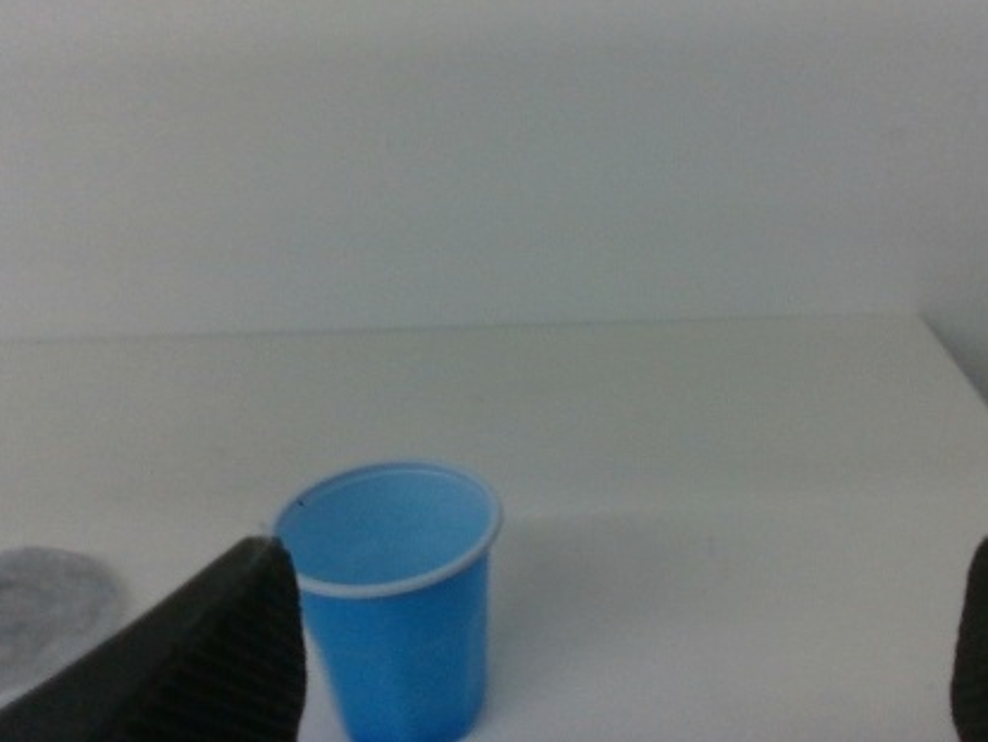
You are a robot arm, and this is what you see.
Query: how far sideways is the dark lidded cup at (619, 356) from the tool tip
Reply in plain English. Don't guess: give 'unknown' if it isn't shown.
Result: unknown
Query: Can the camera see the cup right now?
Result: Yes
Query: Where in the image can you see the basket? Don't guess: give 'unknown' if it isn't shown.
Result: unknown
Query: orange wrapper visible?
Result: No
